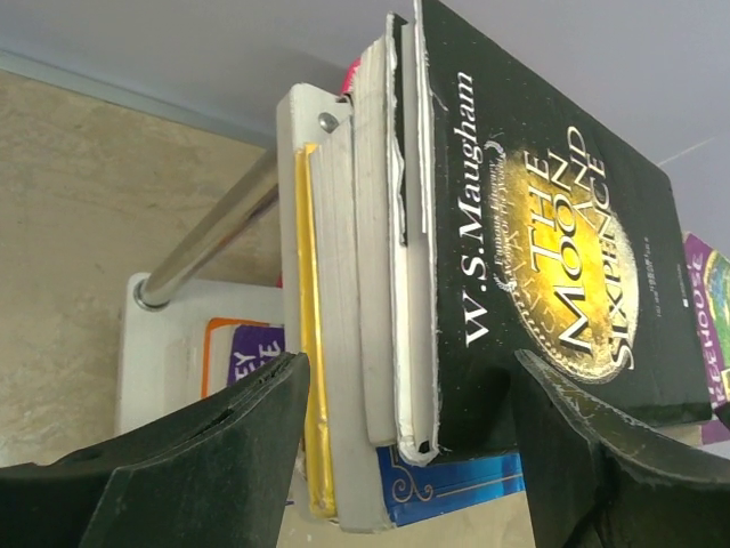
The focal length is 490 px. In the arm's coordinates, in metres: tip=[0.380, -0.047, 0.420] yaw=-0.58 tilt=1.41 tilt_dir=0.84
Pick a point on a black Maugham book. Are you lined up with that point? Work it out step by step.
Black Maugham book: at (562, 280)
Going straight down, the gripper lands at: (408, 361)
Error right in the image ≈ 0.057 m
Error up in the image ≈ 0.041 m
Image right, in the arm's axes = (cos(yaw), sin(yaw)) = (cos(-0.58), sin(-0.58)) = (0.836, -0.548)
Image up, in the arm's axes = (-sin(yaw), cos(yaw)) = (0.548, 0.836)
Move = error right * image right + error up * image up = 0.057 * (0.836, -0.548) + 0.041 * (0.548, 0.836) = (0.070, 0.003) m
New position = tip + move = (0.380, -0.047) + (0.070, 0.003) = (0.450, -0.044) m
Length of the move = sqrt(0.070^2 + 0.003^2) = 0.070 m
Lined up (within 0.02 m)? 0.070 >= 0.02, so no
